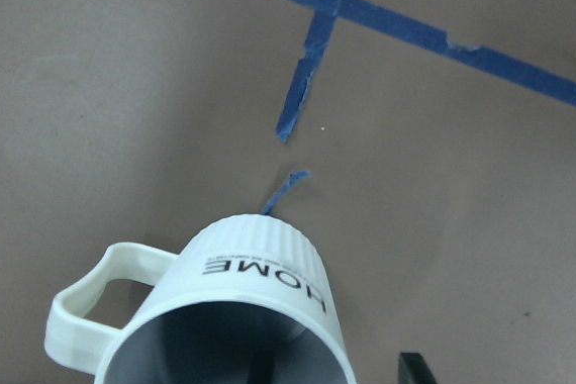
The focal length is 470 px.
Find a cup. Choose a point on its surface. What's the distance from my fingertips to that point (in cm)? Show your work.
Where the fingertips would meet: at (336, 381), depth ≈ 16.0 cm
Cup: at (244, 292), depth ≈ 14.1 cm
Forward = object depth - fingertip depth = 14.1 - 16.0 = -1.9 cm
Right of the fingertips ≈ -2.9 cm
Down from the fingertips ≈ -3.4 cm
Straight-line distance = √(forward² + right² + down²) = √((-1.9)² + (-2.9)² + (-3.4)²) = 4.9 cm
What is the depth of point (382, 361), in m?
0.255
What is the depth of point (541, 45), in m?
0.213
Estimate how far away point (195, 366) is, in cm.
21.6
